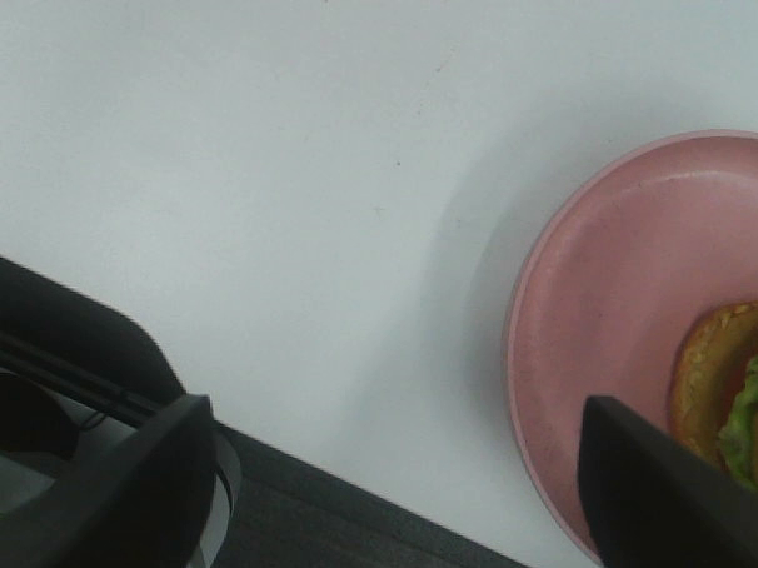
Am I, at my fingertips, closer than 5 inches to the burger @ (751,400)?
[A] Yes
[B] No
B
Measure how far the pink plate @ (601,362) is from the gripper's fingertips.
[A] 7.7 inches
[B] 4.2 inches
A
